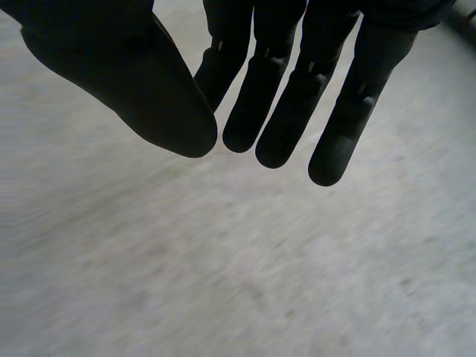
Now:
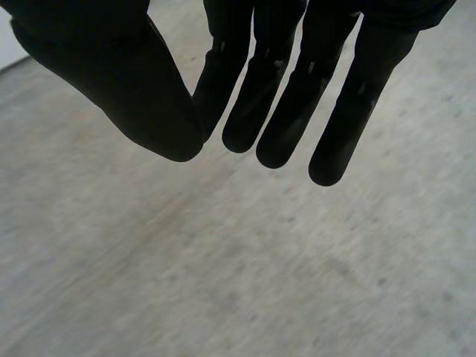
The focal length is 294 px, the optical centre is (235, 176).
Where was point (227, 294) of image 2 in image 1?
[137, 293]
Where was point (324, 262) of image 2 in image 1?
[241, 283]
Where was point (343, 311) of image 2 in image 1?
[245, 334]
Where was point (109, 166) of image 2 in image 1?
[56, 134]
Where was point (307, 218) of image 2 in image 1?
[238, 237]
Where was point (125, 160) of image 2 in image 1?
[75, 133]
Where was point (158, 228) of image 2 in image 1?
[88, 210]
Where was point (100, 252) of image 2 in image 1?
[18, 220]
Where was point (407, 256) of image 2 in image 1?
[319, 295]
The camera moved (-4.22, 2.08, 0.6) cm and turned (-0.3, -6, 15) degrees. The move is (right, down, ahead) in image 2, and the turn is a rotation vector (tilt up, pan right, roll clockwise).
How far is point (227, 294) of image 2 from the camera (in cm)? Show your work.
In image 1: (137, 293)
Lens distortion: small
Corrected for the turn = (137, 293) rotated by (0.3, 6, -15) degrees = (202, 305)
Shift in x = 202 - 227 = -25 px
Pixels from centre = 202 - 235 = -33 px
Depth = (focal length * move right - pixels from centre * move ahead) / shift = (294 * (-4.22) - (-33) * 0.6) / (-25) = (-1240.68 - (-19.8)) / (-25) = -1220.88 / (-25) = 48.8 cm
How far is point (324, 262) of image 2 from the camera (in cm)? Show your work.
In image 1: (241, 283)
Lens distortion: small
Corrected for the turn = (241, 283) rotated by (0.3, 6, -15) degrees = (299, 273)
Shift in x = 299 - 324 = -25 px
Pixels from centre = 299 - 235 = 64 px
Depth = (focal length * move right - pixels from centre * move ahead) / shift = (294 * (-4.22) - 64 * 0.6) / (-25) = (-1240.68 - 38.4) / (-25) = -1279.08 / (-25) = 51.2 cm
